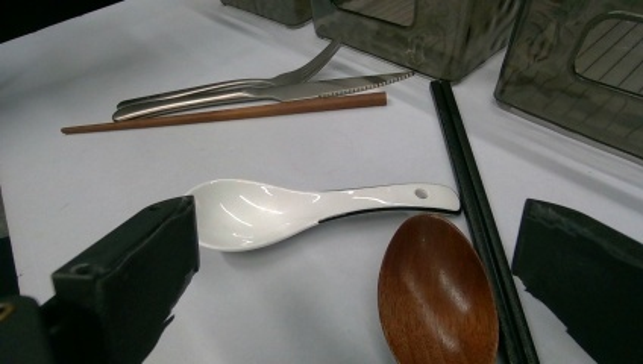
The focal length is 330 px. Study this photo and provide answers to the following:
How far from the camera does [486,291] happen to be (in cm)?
12.1

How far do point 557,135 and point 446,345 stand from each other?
13.6 centimetres

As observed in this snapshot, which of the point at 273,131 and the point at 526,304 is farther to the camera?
the point at 273,131

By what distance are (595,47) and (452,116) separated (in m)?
0.121

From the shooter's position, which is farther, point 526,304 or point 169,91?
point 169,91

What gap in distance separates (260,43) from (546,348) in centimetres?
30.9

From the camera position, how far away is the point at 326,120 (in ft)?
0.721

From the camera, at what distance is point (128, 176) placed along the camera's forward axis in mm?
213

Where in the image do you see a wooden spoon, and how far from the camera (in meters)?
[435,291], 0.126 meters

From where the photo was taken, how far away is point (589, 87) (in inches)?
6.22

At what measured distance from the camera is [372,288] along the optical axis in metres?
0.138

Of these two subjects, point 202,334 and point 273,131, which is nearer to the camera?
point 202,334

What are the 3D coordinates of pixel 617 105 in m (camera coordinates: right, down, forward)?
(0.139, -0.036, 0.153)

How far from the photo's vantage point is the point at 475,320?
117mm

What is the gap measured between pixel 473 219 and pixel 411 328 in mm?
60

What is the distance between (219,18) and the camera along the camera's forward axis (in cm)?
37.5

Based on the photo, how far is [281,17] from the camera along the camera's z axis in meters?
0.327

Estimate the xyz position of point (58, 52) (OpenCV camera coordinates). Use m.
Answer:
(-0.306, -0.151, 0.380)
